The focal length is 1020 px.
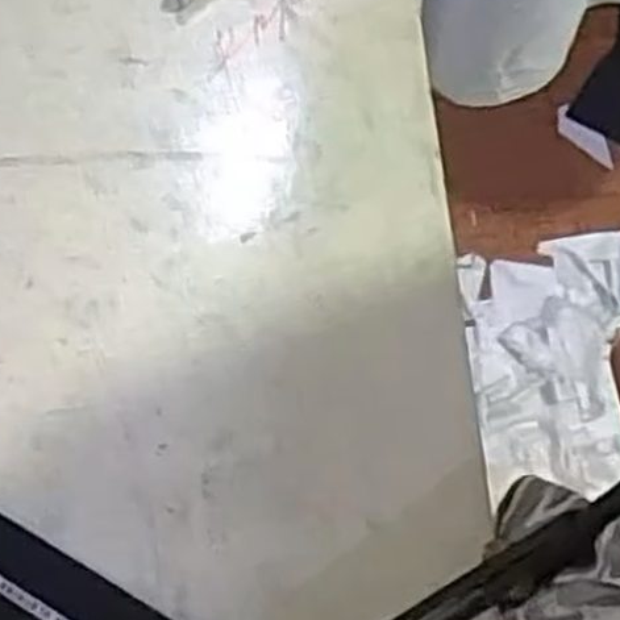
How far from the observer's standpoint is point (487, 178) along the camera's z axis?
1.640m

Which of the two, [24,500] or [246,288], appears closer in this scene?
[24,500]

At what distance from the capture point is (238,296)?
51.9cm

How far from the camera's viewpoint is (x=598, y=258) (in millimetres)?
1509

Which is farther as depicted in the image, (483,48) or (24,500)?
(483,48)

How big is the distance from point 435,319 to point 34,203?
22.5cm

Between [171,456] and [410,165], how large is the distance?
206 millimetres

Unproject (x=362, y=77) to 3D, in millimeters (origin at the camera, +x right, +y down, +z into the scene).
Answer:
(30, -134, 588)

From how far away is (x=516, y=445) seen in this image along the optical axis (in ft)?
4.375

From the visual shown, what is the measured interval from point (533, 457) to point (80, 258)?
0.919 metres

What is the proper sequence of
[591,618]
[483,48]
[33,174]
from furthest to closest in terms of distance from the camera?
[483,48]
[33,174]
[591,618]

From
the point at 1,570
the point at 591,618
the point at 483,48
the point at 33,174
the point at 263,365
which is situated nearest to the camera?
the point at 591,618

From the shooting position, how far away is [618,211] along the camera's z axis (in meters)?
1.554

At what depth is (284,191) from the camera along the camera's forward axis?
549mm

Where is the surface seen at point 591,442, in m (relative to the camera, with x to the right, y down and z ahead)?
(0.358, 0.169, 1.337)

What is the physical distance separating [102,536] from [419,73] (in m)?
0.310

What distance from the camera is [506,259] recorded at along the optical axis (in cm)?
148.2

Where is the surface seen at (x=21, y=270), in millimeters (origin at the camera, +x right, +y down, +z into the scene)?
(-152, -21, 528)

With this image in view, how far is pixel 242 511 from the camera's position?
46.8 centimetres

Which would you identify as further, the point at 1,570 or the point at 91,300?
the point at 91,300

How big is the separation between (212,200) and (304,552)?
0.193 meters

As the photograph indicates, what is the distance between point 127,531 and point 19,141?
0.784 feet

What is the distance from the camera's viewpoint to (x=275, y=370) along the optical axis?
19.68 inches
